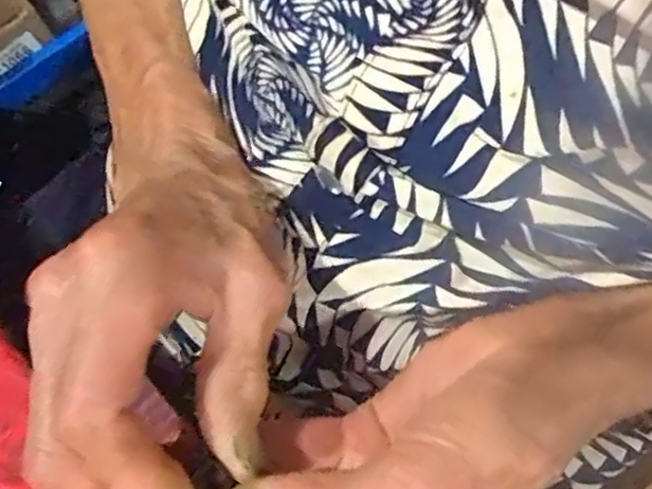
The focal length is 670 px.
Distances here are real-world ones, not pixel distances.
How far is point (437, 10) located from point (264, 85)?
0.205 ft

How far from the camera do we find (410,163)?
8.25 inches

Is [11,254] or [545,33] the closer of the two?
[545,33]

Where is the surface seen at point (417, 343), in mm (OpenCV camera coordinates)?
(35, 38, 255)

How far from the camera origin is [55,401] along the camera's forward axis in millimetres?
180

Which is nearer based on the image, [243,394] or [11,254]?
[243,394]

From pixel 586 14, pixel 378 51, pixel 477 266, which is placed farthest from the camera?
pixel 477 266

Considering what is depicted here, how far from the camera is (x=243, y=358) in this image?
206 mm

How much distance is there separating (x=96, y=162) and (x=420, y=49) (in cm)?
60.6

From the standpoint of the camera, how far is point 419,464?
181mm

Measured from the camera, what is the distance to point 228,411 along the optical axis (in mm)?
201

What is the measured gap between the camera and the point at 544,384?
0.635 feet

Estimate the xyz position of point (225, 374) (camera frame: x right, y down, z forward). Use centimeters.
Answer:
(-3.0, 3.9, 20.3)

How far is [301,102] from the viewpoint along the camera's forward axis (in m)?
0.22

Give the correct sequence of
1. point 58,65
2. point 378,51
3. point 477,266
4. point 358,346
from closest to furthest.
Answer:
1. point 378,51
2. point 477,266
3. point 358,346
4. point 58,65

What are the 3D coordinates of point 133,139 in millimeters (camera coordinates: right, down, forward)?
(-74, -40, 266)

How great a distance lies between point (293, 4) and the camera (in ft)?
0.70

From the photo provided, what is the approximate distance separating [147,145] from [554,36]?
14.9cm

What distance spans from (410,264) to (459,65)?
0.07 metres

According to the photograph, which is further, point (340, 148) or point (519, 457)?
point (340, 148)

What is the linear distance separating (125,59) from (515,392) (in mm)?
206

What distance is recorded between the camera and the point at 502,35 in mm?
195

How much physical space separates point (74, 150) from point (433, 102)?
1.976ft
